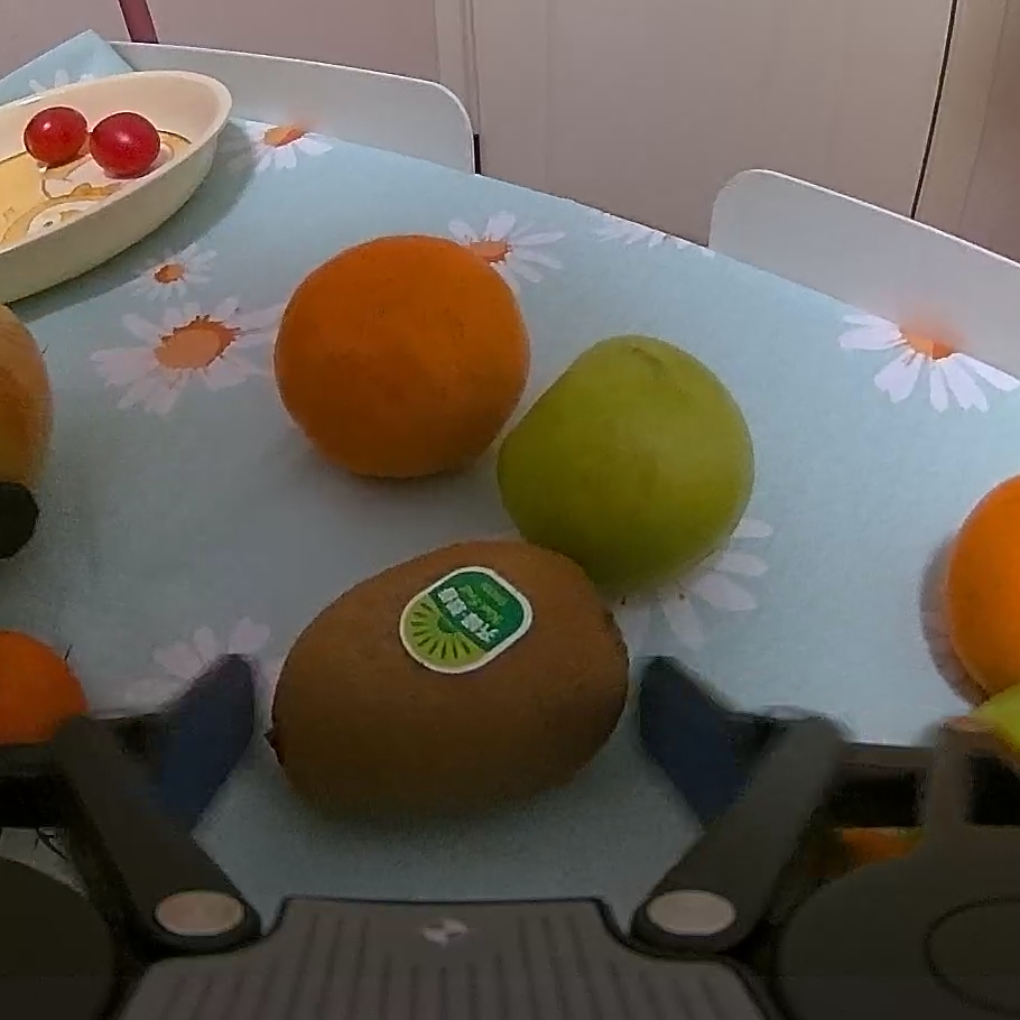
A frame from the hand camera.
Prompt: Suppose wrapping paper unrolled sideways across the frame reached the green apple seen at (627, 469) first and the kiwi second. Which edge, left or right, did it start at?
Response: right

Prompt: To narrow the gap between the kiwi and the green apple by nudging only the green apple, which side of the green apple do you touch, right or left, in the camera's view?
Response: right

